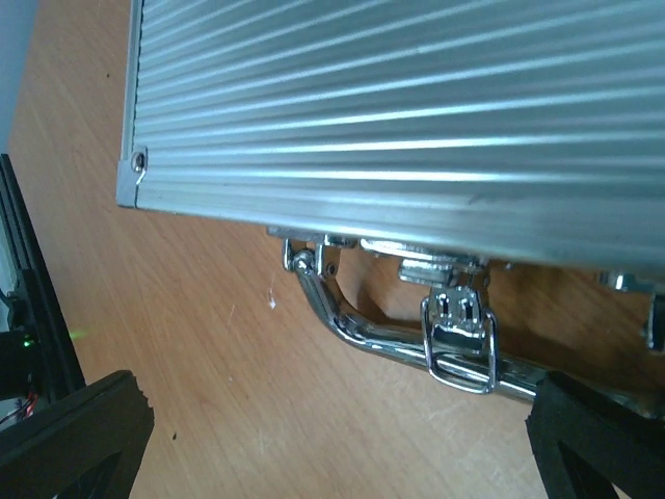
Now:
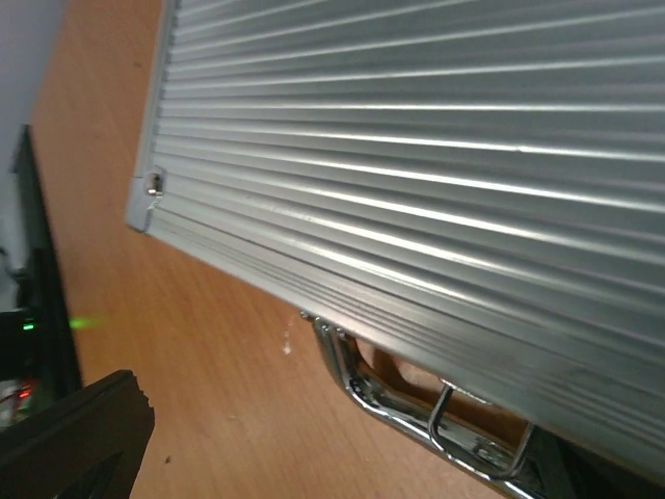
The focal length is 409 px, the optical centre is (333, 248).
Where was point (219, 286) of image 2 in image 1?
[206, 261]
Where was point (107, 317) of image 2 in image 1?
[103, 318]
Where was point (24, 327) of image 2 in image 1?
[24, 344]
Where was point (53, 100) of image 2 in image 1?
[28, 124]
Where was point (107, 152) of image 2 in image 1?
[87, 162]
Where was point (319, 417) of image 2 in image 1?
[307, 356]
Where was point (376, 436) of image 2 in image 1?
[358, 359]
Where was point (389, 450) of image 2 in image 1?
[370, 369]
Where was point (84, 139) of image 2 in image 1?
[63, 155]
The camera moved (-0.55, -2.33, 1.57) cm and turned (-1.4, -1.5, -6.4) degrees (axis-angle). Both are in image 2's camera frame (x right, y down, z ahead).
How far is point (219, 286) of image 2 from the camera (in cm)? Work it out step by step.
Match in image 1: (206, 261)
Lens distortion: small
Without the rotation = (206, 261) rotated by (1.4, 1.5, 6.4) degrees = (218, 237)
Shift in y = 237 - 286 = -49 px
Pixels from centre = 237 - 248 = -11 px
Depth = (focal length × move down - pixels from centre × move ahead) / shift = (409 × (-2.33) - (-11) × 1.57) / (-49) = (-952.97 - (-17.27)) / (-49) = -935.7 / (-49) = 19.1 cm
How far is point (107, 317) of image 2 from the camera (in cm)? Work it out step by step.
Match in image 1: (103, 318)
Lens distortion: small
Without the rotation = (103, 318) rotated by (1.4, 1.5, 6.4) degrees = (112, 282)
Shift in y = 282 - 317 = -35 px
Pixels from centre = 282 - 248 = 34 px
Depth = (focal length × move down - pixels from centre × move ahead) / shift = (409 × (-2.33) - 34 × 1.57) / (-35) = (-952.97 - 53.38) / (-35) = -1006.35 / (-35) = 28.8 cm
